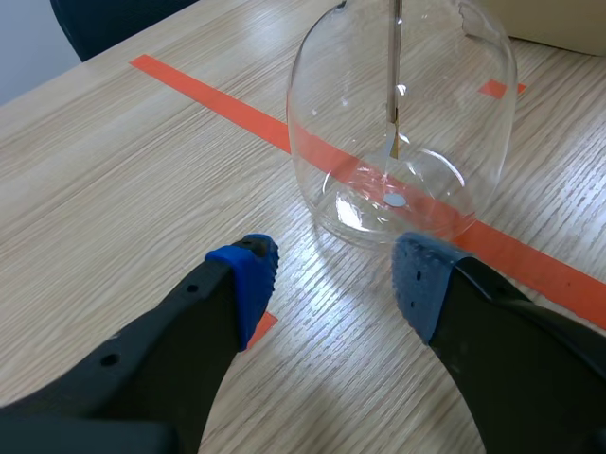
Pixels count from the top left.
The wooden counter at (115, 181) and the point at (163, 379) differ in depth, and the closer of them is the point at (163, 379).
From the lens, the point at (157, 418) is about 8 centimeters away.
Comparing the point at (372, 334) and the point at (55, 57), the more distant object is the point at (55, 57).
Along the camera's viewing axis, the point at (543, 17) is 25 centimeters out.
